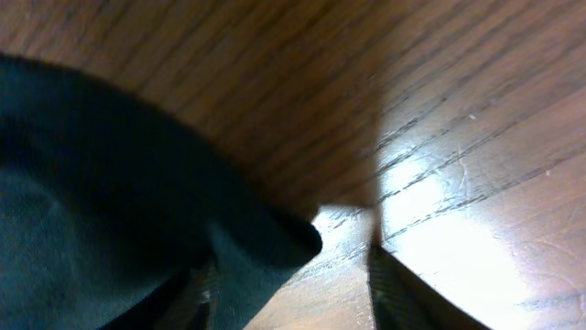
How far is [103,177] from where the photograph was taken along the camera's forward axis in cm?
7.8

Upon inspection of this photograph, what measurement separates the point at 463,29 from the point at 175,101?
0.214ft

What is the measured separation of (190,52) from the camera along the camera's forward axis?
65 mm

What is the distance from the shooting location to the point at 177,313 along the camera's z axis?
0.219 feet

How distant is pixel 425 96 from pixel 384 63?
0.013m

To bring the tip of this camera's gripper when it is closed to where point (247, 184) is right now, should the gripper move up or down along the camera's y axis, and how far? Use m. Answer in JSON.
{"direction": "up", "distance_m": 0.029}

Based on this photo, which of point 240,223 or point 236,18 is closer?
point 236,18

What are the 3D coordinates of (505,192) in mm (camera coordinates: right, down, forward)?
(59, 8, 80)

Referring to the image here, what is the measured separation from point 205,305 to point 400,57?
82mm

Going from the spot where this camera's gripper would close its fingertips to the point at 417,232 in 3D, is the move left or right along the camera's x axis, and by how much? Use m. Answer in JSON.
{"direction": "right", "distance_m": 0.038}

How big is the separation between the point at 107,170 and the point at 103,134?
0.010m

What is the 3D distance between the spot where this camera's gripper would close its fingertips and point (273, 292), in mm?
11

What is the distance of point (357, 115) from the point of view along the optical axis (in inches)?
2.79

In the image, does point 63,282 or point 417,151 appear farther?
point 63,282

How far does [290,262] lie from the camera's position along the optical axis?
0.091 m

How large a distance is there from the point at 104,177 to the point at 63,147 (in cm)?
1.2

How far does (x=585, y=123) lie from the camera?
7.0 centimetres

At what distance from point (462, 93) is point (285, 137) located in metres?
0.042

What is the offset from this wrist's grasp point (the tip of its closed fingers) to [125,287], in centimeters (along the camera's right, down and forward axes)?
(-5.3, 0.5, 0.1)

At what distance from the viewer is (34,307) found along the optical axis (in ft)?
0.346

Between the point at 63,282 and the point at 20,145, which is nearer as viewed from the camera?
the point at 20,145

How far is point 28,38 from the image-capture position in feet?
0.212

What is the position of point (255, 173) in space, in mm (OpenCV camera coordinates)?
(-10, 3, 80)

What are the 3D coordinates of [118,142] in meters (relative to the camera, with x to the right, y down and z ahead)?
(-0.043, -0.005, 0.074)

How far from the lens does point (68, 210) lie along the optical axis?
0.083 meters
